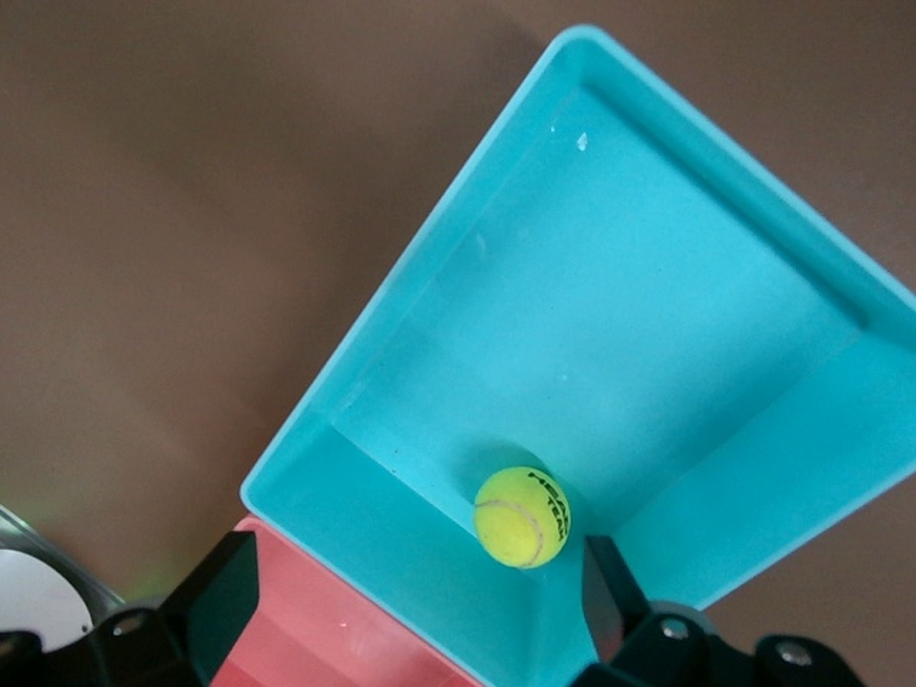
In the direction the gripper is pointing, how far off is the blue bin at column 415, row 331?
215 mm.
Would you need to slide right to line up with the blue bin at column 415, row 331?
No.
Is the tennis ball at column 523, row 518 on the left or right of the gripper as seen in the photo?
Right.
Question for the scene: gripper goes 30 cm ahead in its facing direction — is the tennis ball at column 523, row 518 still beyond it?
No.
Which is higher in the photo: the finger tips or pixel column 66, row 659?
The finger tips.
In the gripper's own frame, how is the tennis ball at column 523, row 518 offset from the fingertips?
51 mm to the right, 69 mm down and 175 mm forward.
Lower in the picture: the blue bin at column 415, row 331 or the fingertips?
The fingertips.
